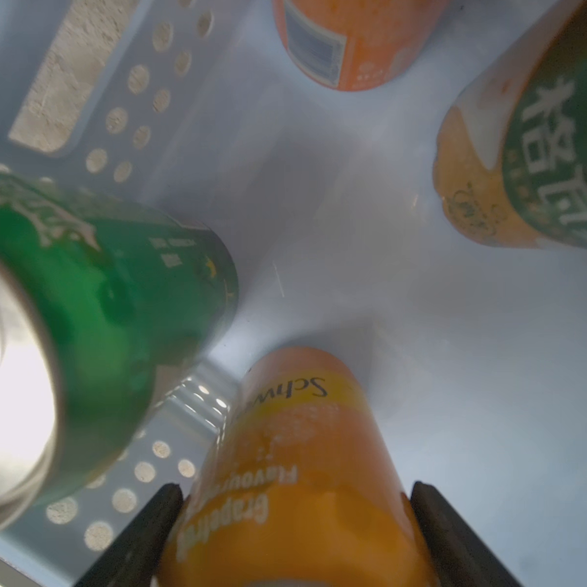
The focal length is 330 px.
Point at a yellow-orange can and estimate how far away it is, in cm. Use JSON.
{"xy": [297, 510], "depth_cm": 6.2}
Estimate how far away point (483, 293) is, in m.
0.15
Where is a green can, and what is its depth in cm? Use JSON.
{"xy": [33, 300], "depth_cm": 5.1}
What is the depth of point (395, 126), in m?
0.14
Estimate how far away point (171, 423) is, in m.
0.17
